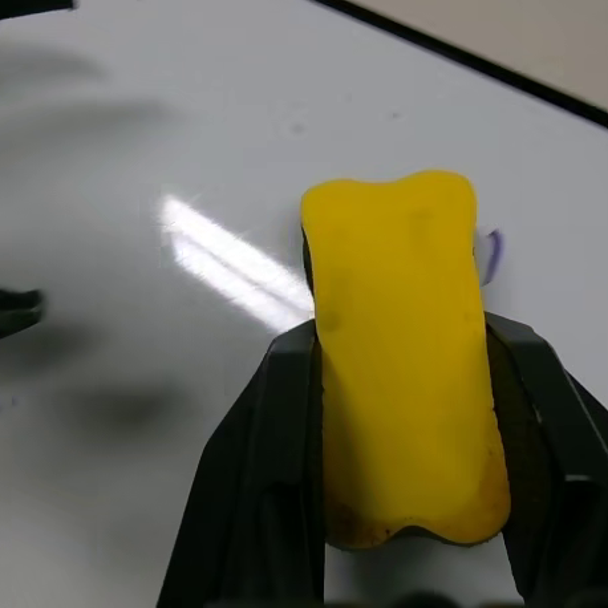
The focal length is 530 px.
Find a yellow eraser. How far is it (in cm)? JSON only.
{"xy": [412, 445], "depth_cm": 8.2}
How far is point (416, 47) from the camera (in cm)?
14.1
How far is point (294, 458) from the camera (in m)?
0.064
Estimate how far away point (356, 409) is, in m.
0.085
